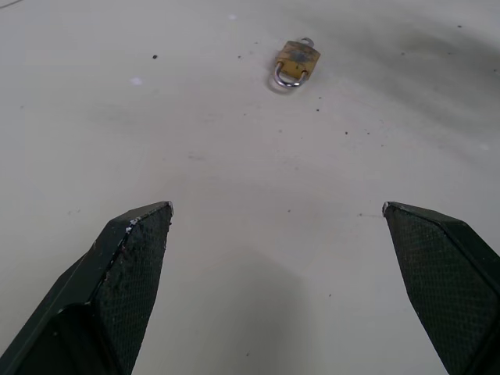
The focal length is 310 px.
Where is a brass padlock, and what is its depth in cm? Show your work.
Pixel: (298, 58)
Edge pixels: (278, 54), (312, 71)
Size in pixels = sqrt((312 - 278)^2 + (71 - 54)^2) = 38 px
True size: about 2.3 cm
Distance = focal length * true size / size in pixels = 310 * 2.3 / 38 = 18.8 cm
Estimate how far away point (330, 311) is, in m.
0.12
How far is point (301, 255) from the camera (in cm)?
12.7
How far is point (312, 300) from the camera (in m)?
0.12
